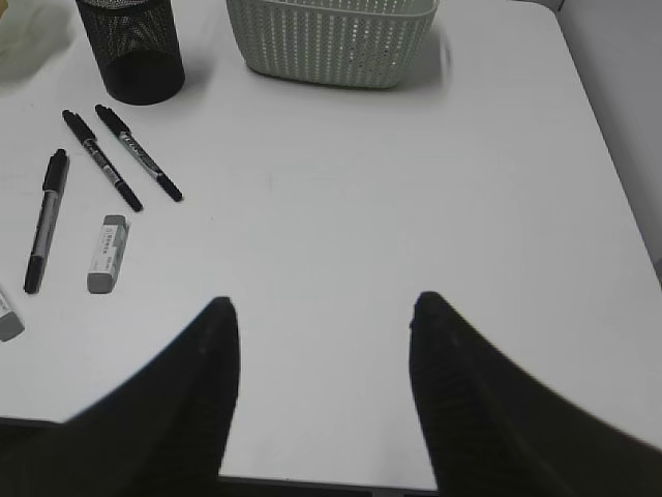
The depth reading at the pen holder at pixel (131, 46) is 43.5 cm.
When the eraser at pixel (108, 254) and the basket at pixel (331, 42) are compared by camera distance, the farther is the basket.
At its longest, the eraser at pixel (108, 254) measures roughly 6.1 cm.
